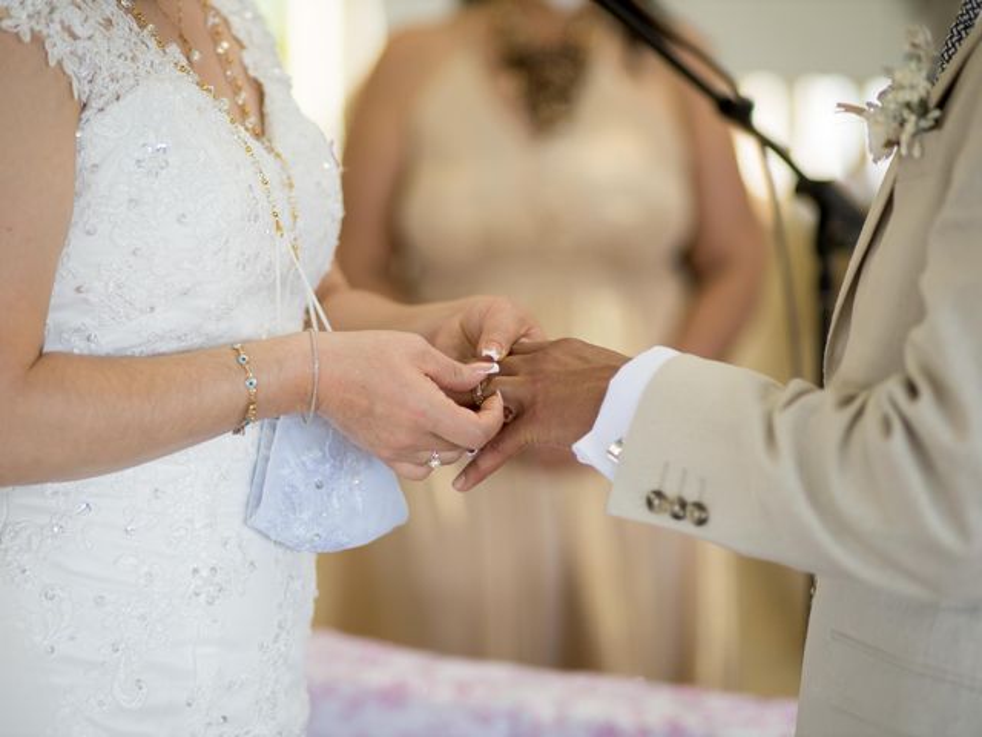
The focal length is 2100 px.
| gripper opening for the white lace clutch | 0.11 m |
